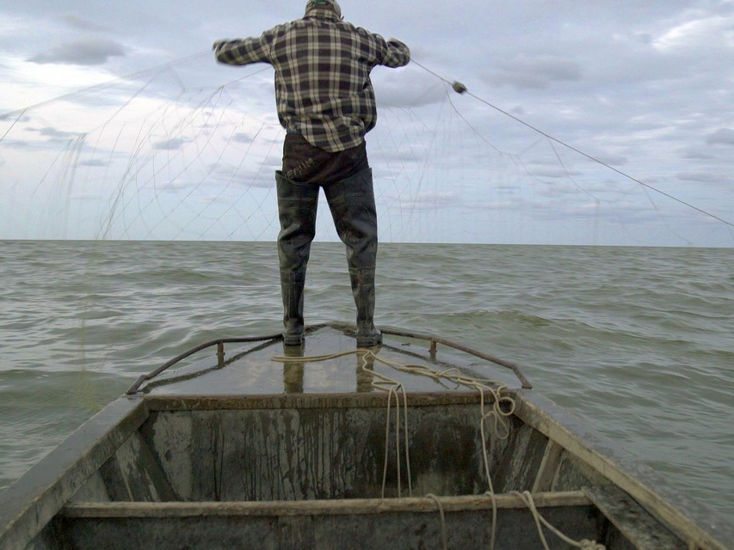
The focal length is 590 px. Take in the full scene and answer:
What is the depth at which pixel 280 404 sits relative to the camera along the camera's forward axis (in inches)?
112

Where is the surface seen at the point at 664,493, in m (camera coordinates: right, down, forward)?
(0.95, 0.70, 1.96)

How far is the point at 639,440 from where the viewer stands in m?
5.50

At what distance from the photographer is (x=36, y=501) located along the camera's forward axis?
174cm

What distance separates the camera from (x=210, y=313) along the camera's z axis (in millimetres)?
11004

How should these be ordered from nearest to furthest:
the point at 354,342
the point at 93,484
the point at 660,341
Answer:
the point at 93,484 < the point at 354,342 < the point at 660,341

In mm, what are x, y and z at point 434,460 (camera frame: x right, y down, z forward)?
(337, 926, 2975)

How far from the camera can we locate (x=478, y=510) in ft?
6.32

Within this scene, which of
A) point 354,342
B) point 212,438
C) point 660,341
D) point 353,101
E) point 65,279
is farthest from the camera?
point 65,279

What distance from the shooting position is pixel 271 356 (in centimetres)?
384

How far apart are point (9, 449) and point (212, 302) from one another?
25.0 ft

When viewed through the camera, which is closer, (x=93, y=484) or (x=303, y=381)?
(x=93, y=484)

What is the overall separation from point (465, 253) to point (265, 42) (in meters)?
33.1

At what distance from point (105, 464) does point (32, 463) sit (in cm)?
293

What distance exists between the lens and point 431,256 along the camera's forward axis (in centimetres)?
3013

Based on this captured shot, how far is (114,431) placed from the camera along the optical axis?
2401 millimetres

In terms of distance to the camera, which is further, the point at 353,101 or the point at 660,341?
the point at 660,341

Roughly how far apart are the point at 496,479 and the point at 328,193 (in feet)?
6.39

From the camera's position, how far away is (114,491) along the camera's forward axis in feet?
7.66

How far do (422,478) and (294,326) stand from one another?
158cm

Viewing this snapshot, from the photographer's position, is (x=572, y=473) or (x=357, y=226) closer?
(x=572, y=473)

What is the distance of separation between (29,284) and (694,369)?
51.5ft

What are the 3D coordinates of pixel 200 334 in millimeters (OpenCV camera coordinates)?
(-2539, 913, 8885)
